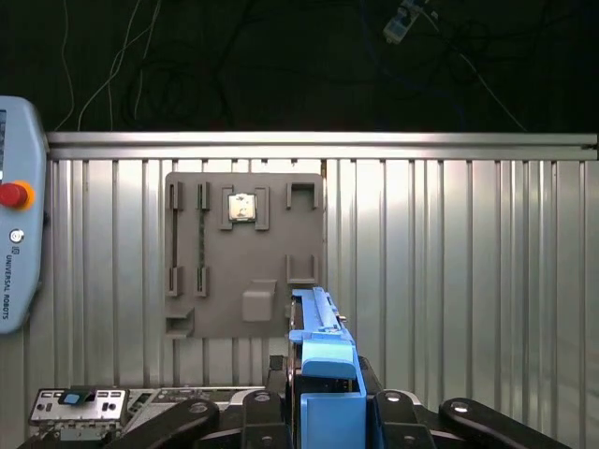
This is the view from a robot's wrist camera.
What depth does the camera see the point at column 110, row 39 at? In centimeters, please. 129.6 cm.
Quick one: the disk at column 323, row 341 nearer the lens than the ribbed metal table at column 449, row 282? Yes.
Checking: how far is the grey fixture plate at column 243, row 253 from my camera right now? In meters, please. 0.485 m.
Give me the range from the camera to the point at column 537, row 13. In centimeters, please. 133.3 cm.
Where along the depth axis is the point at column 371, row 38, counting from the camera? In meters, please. 1.312 m.
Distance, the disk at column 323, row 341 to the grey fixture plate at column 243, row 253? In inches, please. 14.1 in.
